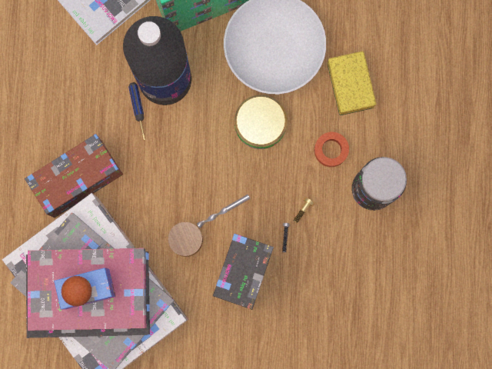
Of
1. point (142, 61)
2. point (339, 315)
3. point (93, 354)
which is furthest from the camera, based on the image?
point (339, 315)

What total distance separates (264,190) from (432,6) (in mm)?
415

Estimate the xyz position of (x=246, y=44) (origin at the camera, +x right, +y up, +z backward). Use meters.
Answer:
(0.001, 0.231, -1.800)

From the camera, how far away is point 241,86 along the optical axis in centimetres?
179.8

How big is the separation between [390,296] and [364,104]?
1.022 feet

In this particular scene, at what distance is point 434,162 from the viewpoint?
178.5 centimetres

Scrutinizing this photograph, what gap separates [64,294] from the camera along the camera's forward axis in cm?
151.8

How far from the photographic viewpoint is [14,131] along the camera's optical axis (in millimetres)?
1789

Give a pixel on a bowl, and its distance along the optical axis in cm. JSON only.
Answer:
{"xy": [274, 44], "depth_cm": 180.1}

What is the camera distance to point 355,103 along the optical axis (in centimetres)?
176.2

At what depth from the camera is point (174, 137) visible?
1.79 metres

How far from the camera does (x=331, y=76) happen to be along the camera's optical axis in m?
1.78

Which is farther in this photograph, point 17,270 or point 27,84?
point 27,84

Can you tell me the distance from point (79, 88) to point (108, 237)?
0.882 feet

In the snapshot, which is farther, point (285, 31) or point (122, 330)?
point (285, 31)

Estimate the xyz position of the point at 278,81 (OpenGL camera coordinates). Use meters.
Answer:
(0.053, 0.169, -1.787)

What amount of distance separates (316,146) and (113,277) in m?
0.40

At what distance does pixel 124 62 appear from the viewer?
1.80 meters
